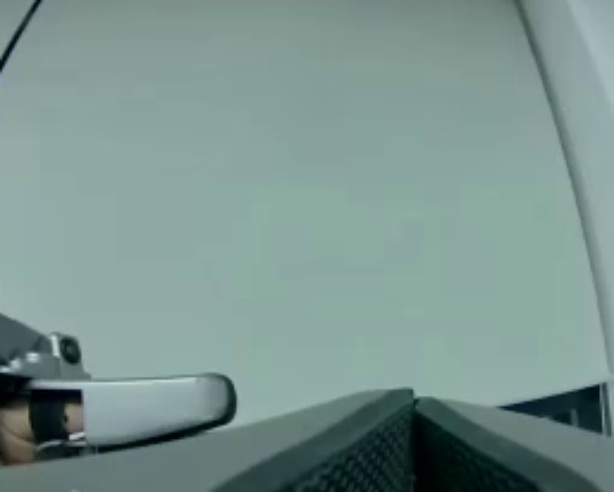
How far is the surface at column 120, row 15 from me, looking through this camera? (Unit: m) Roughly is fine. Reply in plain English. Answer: The depth of the surface at column 120, row 15 is 0.94m.
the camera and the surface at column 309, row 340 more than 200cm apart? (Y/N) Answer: N
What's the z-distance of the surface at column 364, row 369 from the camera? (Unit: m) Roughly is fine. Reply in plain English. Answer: The surface at column 364, row 369 sits 0.69m from the camera.
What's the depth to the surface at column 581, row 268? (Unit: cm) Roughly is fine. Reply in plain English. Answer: Measured from the camera, the surface at column 581, row 268 is 76cm away.
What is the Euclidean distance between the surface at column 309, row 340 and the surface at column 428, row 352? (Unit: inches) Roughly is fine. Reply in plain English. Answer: The surface at column 309, row 340 and the surface at column 428, row 352 sit about 10in from each other.
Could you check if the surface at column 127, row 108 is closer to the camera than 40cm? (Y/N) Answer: N
